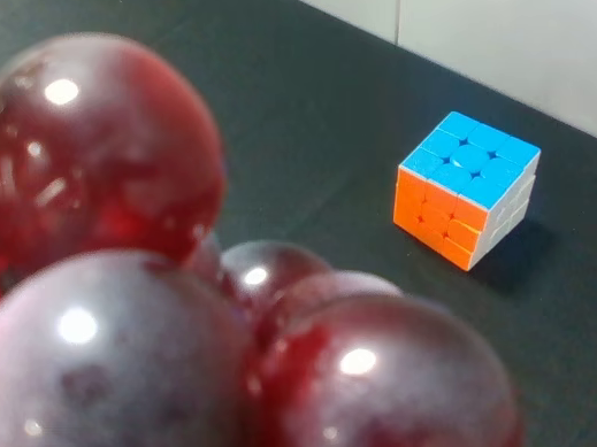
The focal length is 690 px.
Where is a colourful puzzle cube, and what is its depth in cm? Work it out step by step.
Position in the image: (464, 184)
Endpoints: (426, 244), (501, 132)
Size in pixels = √((501 - 426)² + (244 - 132)²) = 135 px
Real size ≈ 7.0 cm
Distance = focal length · real size / size in pixels = 690 · 7.0 / 135 = 35.8 cm
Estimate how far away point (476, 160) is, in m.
0.346
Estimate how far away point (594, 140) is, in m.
0.413
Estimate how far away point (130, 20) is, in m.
0.536
